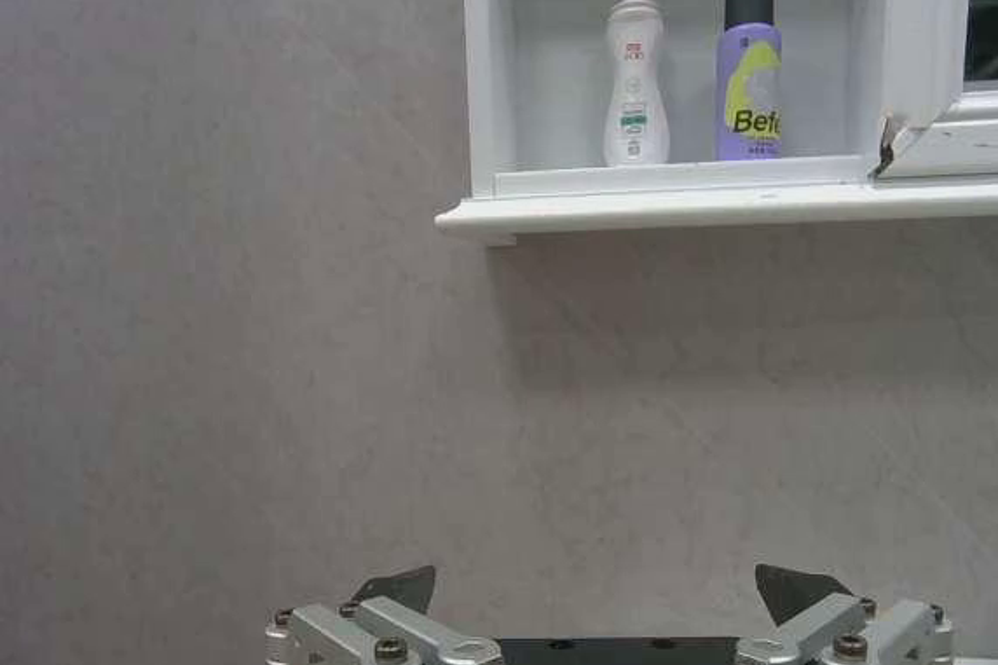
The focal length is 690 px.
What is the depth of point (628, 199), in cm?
46.3
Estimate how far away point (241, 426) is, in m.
0.664
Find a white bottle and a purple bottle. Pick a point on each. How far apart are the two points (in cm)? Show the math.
White bottle: pixel (637, 84), depth ~ 50.3 cm
Purple bottle: pixel (754, 82), depth ~ 47.9 cm
Offset across the image ~ 8.0 cm
Depth offset = 50.3 - 47.9 = 2.4 cm
Straight-line distance = sqrt(offset across the image**2 + depth offset**2) = sqrt(8.0**2 + 2.4**2) = 8.4 cm
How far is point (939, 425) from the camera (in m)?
0.568
